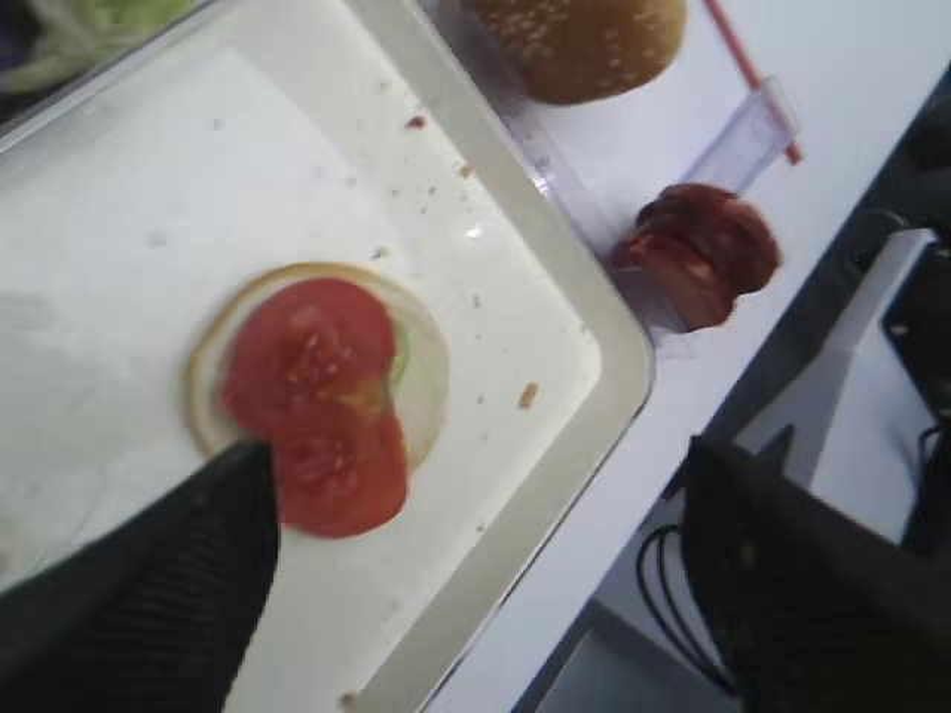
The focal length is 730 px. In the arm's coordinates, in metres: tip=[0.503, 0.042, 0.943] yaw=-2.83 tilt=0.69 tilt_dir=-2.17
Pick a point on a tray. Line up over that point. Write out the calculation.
Tray: pixel (245, 147)
Spot straight below the gripper: (251, 421)
Gap right in the picture ≈ 0.004 m
Gap up in the picture ≈ 0.092 m
Picture right, in the arm's axes = (cos(yaw), sin(yaw)) = (cos(-2.83), sin(-2.83)) = (-0.952, -0.307)
Picture up, in the arm's axes = (-sin(yaw), cos(yaw)) = (0.307, -0.952)
Move = gap right × picture right + gap up × picture up = 0.004 × (-0.952, -0.307) + 0.092 × (0.307, -0.952) = (0.024, -0.089) m
New position = tip + move = (0.503, 0.042) + (0.024, -0.089) = (0.527, -0.047) m
Length of the move = √(0.024² + (-0.089)²) = 0.092 m
Lined up to begin with (within 0.02 m)? 0.092 ≥ 0.02, so no
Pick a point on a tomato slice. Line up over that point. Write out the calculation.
Tomato slice: pixel (318, 340)
Spot straight below the gripper: (251, 421)
Gap right in the picture ≈ 0.021 m
Gap up in the picture ≈ 0.025 m
Picture right, in the arm's axes = (cos(yaw), sin(yaw)) = (cos(-2.83), sin(-2.83)) = (-0.952, -0.307)
Picture up, in the arm's axes = (-sin(yaw), cos(yaw)) = (0.307, -0.952)
Move = gap right × picture right + gap up × picture up = 0.021 × (-0.952, -0.307) + 0.025 × (0.307, -0.952) = (-0.012, -0.030) m
New position = tip + move = (0.503, 0.042) + (-0.012, -0.030) = (0.491, 0.012) m
Length of the move = √((-0.012)² + (-0.030)²) = 0.032 m
Lined up to begin with (within 0.02 m)? 0.032 ≥ 0.02, so no
